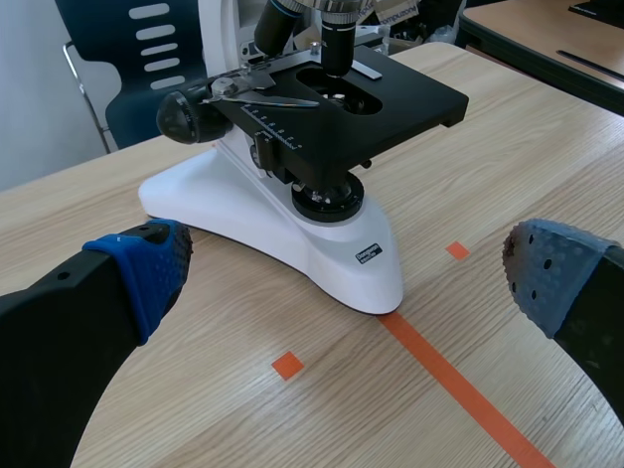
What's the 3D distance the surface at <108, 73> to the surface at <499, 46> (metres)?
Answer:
Roughly 1.042 metres.
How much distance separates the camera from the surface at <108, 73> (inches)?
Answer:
Its depth is about 45.0 inches.
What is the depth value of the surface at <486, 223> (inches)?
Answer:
The depth is 17.5 inches.
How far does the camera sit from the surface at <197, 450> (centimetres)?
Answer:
Depth: 28.2 centimetres.
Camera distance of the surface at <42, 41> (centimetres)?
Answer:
The surface at <42, 41> sits about 102.8 centimetres away.
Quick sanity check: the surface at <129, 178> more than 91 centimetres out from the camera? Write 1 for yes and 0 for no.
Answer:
0
